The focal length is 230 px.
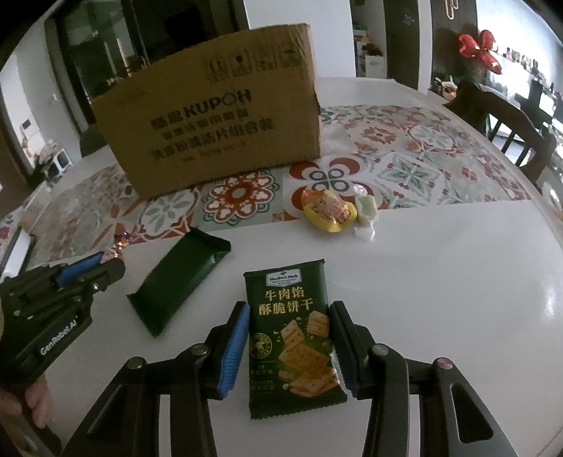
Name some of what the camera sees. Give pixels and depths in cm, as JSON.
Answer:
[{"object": "white round table", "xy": [450, 286], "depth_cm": 12.2}, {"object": "yellow-and-orange wrapped snack", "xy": [330, 209], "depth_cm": 16.6}, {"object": "dark green cracker packet", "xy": [291, 338], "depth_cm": 10.4}, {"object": "pale green wrapped sweet", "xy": [366, 209], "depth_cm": 16.8}]

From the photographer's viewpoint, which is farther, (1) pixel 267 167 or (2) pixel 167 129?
(1) pixel 267 167

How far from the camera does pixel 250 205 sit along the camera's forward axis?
0.208 m

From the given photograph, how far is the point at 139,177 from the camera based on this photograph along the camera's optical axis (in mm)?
225

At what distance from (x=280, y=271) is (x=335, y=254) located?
1.91 inches

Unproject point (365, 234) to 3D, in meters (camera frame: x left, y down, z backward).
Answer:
(-0.063, 0.004, -0.162)

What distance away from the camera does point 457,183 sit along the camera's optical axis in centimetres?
19.0

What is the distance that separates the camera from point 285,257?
16.4 cm

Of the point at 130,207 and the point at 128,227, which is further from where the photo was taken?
the point at 130,207

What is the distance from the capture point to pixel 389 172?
0.214 metres

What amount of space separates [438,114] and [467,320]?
40.3 centimetres

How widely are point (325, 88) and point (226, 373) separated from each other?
0.576m

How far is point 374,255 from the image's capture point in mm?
152

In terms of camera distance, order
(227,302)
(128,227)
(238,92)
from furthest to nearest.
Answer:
(128,227), (238,92), (227,302)

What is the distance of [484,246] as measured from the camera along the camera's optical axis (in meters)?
0.135

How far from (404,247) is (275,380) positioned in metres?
0.127

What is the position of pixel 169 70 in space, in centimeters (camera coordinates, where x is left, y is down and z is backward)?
(9.9, -14.2, -14.6)

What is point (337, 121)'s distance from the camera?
0.318 m
